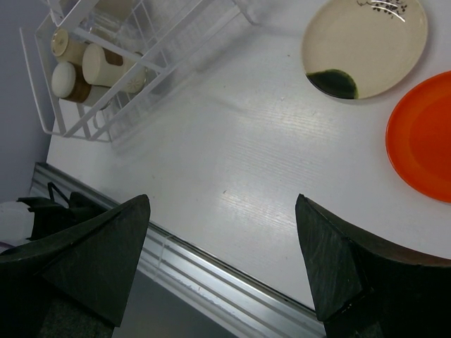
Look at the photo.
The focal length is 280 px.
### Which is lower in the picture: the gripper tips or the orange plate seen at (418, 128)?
the gripper tips

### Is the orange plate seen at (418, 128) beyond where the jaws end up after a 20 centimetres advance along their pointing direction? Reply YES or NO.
NO

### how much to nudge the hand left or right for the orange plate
23.0 centimetres right

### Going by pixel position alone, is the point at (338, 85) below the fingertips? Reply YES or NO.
NO

